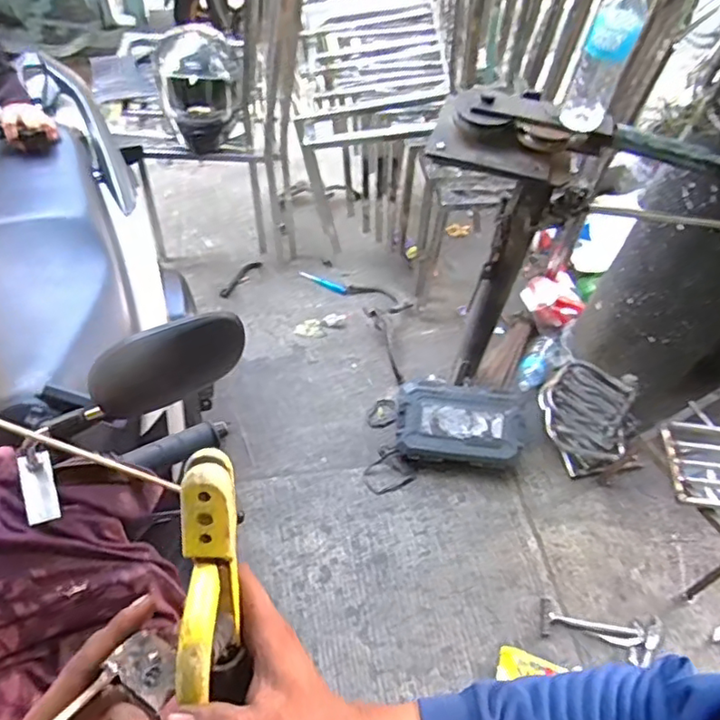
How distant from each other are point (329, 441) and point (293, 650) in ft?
4.912

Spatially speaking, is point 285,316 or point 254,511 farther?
point 285,316

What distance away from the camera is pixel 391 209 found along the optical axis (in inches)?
82.87

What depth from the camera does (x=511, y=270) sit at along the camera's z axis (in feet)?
4.943

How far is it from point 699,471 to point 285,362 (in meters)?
1.282

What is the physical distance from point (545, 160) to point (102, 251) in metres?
0.898

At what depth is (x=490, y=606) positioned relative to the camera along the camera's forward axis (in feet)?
5.111

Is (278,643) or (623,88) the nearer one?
(278,643)

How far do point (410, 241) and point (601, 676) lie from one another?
6.161ft

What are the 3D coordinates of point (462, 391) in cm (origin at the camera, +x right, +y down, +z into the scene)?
(30.1, 9.4, 174.1)

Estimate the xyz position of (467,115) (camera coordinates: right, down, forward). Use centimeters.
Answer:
(21.8, -49.5, 123.9)

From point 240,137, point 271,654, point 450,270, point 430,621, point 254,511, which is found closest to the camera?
point 271,654

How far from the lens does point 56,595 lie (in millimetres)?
560

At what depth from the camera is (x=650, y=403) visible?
190.5 cm

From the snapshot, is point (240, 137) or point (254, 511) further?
point (240, 137)

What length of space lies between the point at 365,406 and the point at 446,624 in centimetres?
71.3

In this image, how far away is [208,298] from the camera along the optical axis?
2104 millimetres

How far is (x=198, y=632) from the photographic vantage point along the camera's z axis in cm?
30.6

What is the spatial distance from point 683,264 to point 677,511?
0.740m

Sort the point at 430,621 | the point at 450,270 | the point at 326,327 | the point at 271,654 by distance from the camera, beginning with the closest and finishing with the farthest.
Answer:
1. the point at 271,654
2. the point at 430,621
3. the point at 326,327
4. the point at 450,270

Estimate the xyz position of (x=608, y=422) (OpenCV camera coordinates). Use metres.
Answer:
(0.776, 0.196, 1.835)

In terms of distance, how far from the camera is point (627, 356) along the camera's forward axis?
73.02 inches

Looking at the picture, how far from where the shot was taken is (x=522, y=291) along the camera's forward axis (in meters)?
2.128
